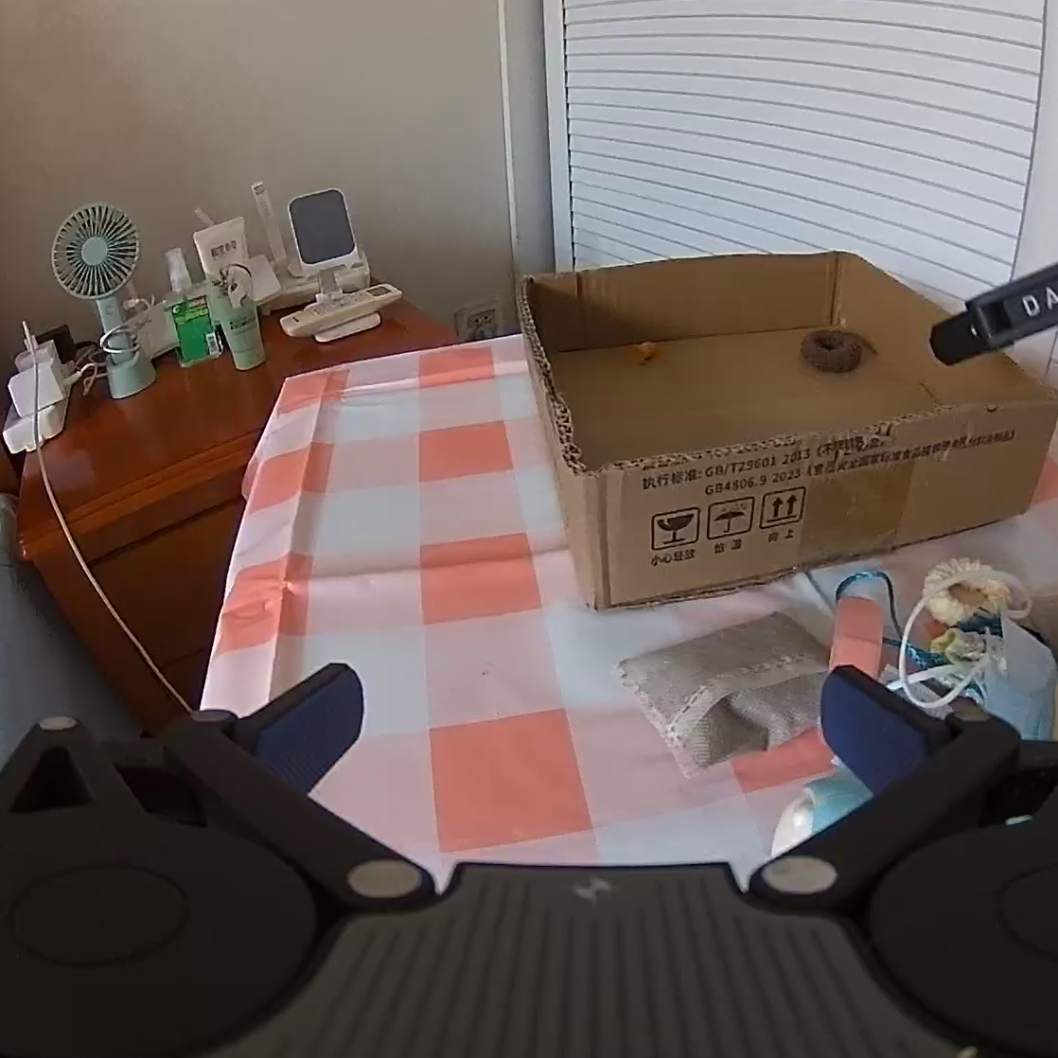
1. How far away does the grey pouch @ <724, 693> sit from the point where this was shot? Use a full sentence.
From the viewpoint of this photo, the grey pouch @ <724, 693> is 24.5 centimeters away.
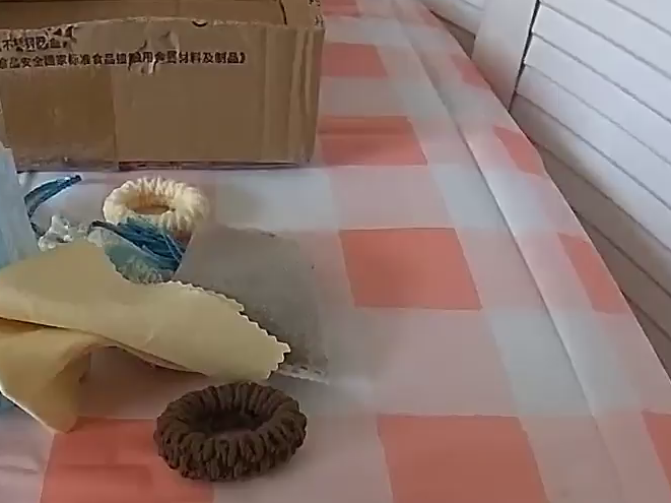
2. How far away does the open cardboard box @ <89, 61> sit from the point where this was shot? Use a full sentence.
From the viewpoint of this photo, the open cardboard box @ <89, 61> is 33.0 centimeters away.
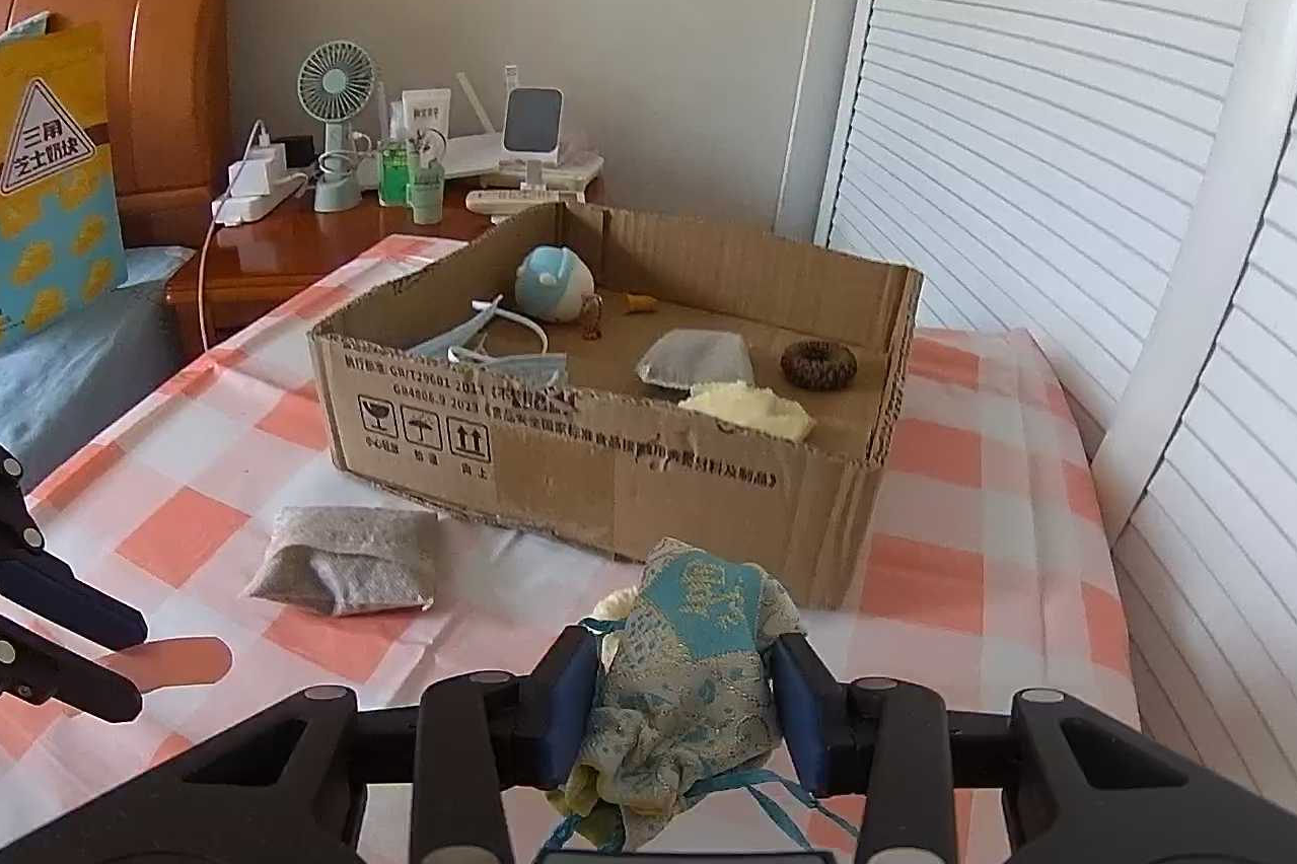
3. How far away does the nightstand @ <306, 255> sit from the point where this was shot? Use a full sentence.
From the viewpoint of this photo, the nightstand @ <306, 255> is 71.0 centimeters away.
